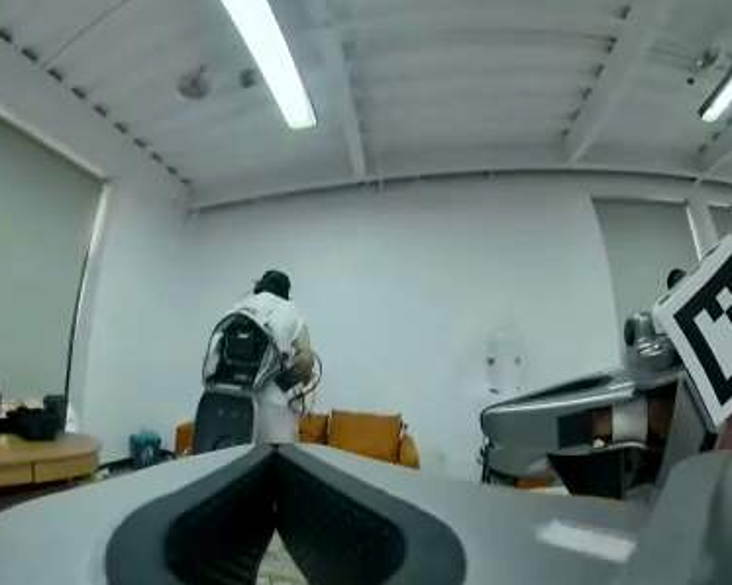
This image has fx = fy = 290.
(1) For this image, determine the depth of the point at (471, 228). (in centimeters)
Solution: 270.6cm
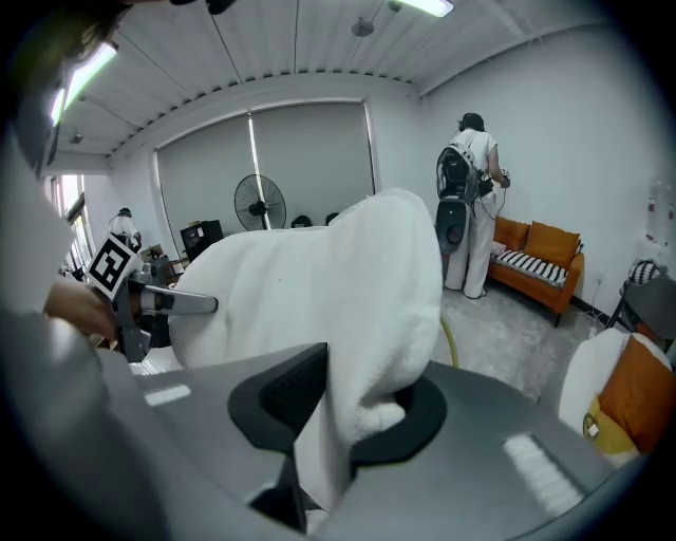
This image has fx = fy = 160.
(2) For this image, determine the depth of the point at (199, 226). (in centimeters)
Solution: 155.0cm
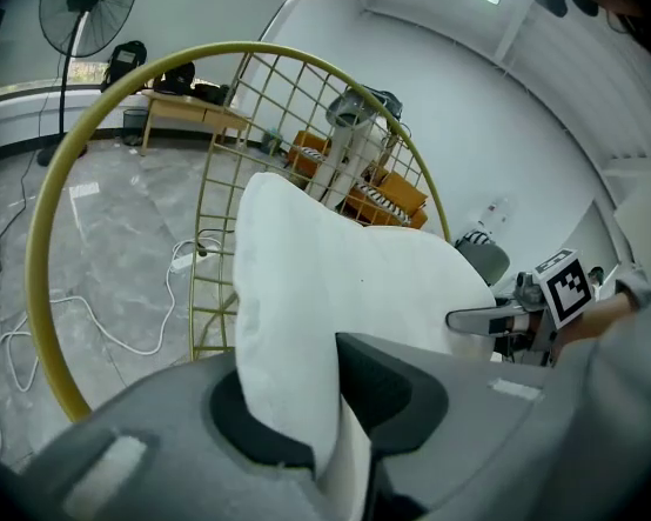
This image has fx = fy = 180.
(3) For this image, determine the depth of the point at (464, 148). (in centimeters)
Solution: 160.8cm
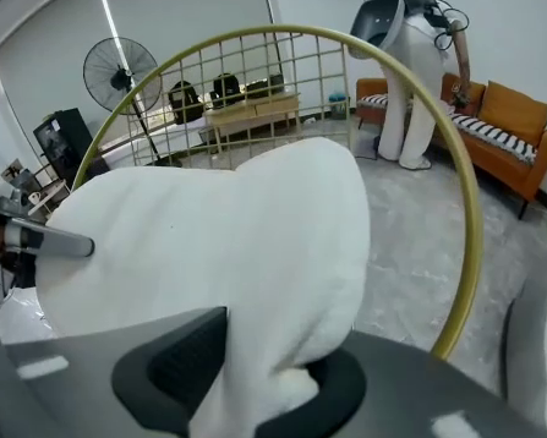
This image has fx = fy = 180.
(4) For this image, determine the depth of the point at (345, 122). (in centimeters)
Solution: 218.2cm
